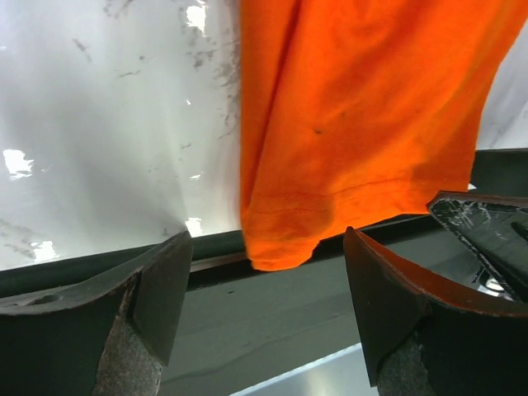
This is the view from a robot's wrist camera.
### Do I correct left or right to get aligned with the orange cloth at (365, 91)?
Right.

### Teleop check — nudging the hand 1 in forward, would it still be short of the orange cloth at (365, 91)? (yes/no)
Yes.

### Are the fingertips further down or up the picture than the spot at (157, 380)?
Up.

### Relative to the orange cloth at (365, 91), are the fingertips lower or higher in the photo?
Lower.

